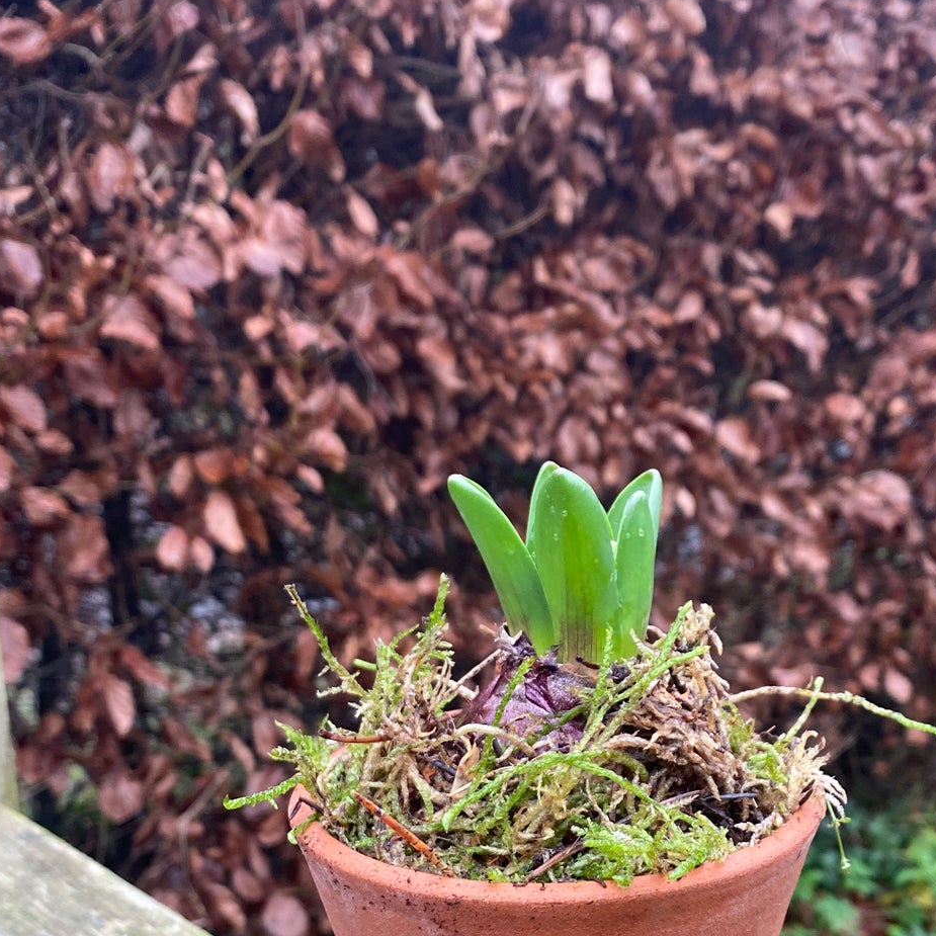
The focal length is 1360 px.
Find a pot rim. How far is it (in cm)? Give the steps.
Pixel: (548, 889)
Opposite edges: (303, 846), (810, 838)
Span in the image = √((810 - 303)² + (846 - 838)²) = 507 px
True span ≈ 10.2 cm
Distance = focal length × true span / span in the image = 1360 × 10.2 / 507 = 27.4 cm
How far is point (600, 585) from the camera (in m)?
0.307
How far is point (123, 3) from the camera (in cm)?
82.4
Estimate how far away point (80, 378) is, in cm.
81.9
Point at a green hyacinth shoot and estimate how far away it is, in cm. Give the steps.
Pixel: (570, 562)
Opposite edges: (449, 476), (645, 625)
Span in the image = √((645 - 449)² + (625 - 476)²) = 246 px
True span ≈ 5.6 cm
Distance = focal length × true span / span in the image = 1360 × 5.6 / 246 = 31.0 cm
